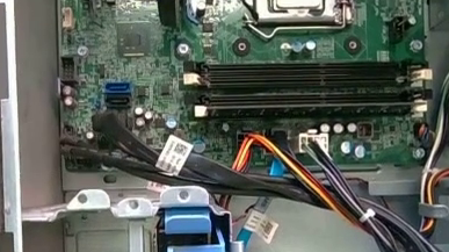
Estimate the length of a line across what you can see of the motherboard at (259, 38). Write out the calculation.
Physical span ≈ 24.3 cm
Edges: (62, 38), (424, 38)
Span in the image = 424 - 62 = 362 px
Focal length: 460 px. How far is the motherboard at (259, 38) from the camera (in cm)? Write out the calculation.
Depth = focal length × physical span / span in the image = 460 × 24.3 / 362 = 30.9 cm
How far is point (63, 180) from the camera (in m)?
0.310
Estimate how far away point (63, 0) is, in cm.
30.1
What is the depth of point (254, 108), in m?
0.275
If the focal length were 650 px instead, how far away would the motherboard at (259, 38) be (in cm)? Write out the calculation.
Depth = focal length × physical span / span in the image = 650 × 24.3 / 362 = 43.6 cm
